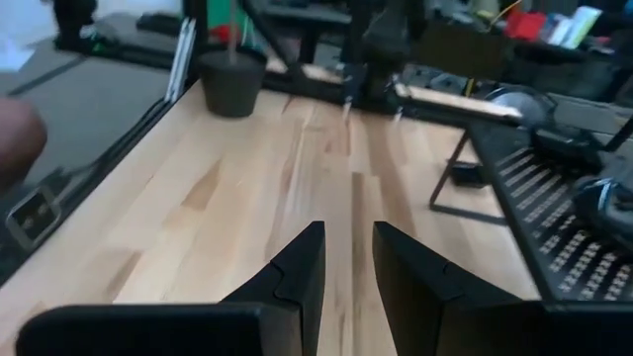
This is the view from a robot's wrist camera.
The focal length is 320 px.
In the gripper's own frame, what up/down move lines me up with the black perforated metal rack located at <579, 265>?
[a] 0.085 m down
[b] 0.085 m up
[a] 0.085 m down
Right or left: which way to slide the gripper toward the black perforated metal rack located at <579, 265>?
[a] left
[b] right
[b] right
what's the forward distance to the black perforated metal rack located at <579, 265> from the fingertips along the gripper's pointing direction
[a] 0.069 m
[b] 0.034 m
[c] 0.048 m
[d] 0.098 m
[d] 0.098 m
